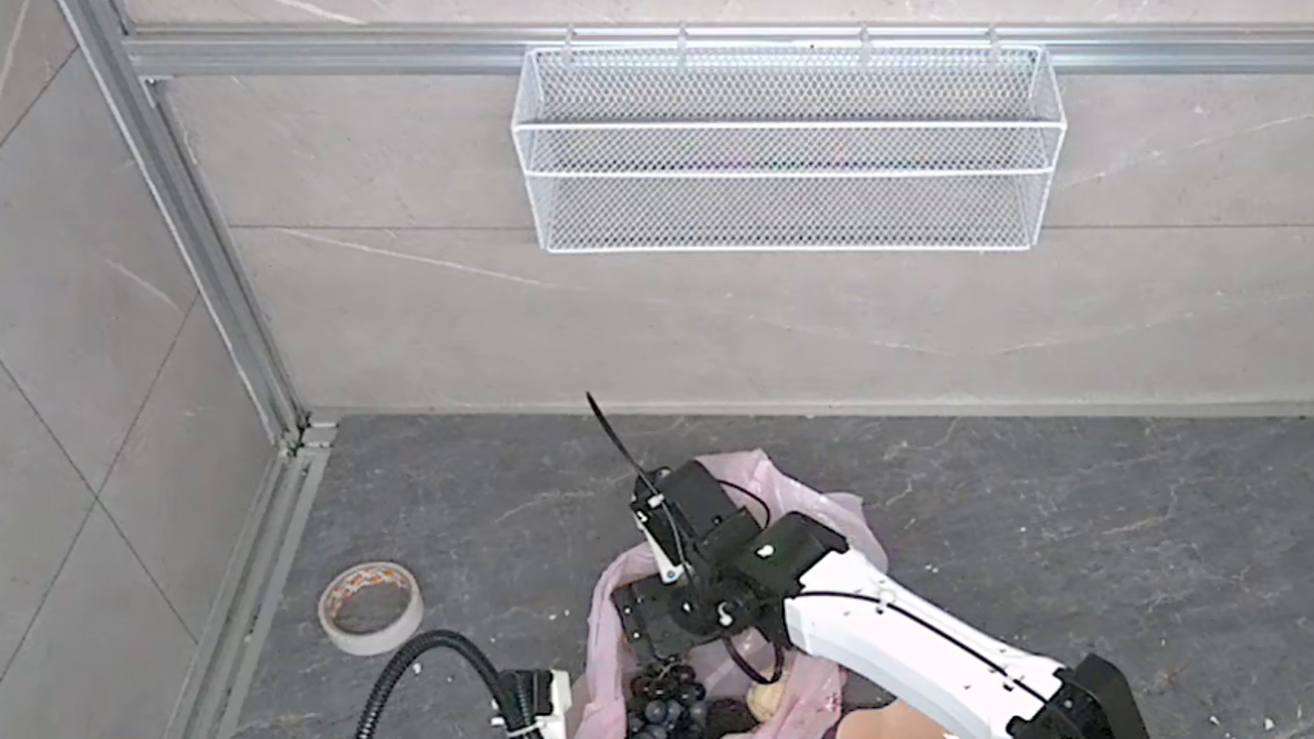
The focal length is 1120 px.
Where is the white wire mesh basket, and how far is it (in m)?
(633, 160), 0.955 m
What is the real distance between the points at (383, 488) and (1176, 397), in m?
0.87
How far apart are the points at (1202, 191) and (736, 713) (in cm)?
65.2
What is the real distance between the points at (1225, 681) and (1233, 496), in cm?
22.9
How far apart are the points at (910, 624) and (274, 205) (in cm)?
76.5
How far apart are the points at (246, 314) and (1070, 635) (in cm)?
87.5
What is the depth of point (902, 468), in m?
1.18
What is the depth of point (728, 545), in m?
0.79
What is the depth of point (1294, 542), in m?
1.13
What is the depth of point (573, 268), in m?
1.11
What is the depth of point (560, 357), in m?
1.21
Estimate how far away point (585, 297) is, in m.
1.15
